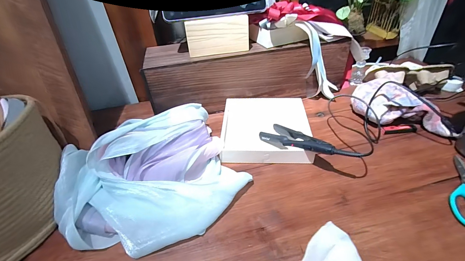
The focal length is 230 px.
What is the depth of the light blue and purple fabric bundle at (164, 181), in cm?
44.4
